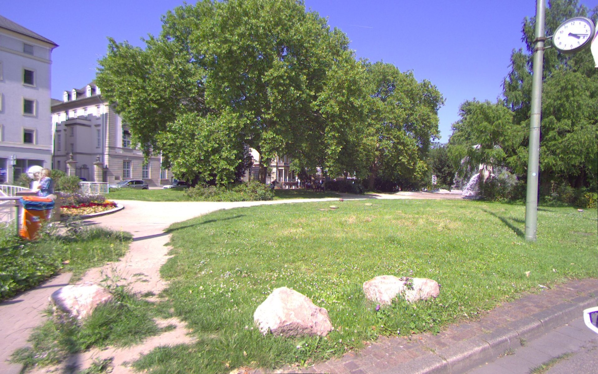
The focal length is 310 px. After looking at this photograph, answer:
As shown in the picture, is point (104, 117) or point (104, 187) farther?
point (104, 117)

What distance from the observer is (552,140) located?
20.7 meters

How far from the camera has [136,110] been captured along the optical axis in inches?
939

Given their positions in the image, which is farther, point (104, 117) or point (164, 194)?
point (104, 117)

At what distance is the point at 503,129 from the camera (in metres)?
23.6

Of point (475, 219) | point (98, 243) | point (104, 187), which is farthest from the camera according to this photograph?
point (104, 187)

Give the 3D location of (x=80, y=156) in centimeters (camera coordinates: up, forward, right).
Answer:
(518, 5007, -3608)

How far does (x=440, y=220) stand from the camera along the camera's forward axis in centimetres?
812

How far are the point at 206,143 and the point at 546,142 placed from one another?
958 inches

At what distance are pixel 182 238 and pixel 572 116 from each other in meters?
25.6

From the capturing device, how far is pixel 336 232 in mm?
6744

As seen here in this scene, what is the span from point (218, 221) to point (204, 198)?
1294 centimetres

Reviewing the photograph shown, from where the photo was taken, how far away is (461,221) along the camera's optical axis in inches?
350

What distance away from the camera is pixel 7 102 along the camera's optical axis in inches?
1497

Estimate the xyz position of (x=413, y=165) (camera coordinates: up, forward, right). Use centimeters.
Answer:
(327, 4446, 1627)

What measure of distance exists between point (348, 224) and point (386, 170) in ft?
181

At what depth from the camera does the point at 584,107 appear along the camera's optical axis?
874 inches

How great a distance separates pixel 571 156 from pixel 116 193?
33.5 meters

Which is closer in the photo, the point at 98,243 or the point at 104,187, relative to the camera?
the point at 98,243

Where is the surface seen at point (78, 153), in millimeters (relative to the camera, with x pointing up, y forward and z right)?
(5553, 49683, -36171)

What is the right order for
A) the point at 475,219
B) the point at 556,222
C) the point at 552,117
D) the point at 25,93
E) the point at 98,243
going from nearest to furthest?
1. the point at 98,243
2. the point at 475,219
3. the point at 556,222
4. the point at 552,117
5. the point at 25,93

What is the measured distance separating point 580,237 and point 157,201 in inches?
713

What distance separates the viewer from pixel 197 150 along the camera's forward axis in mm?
22487
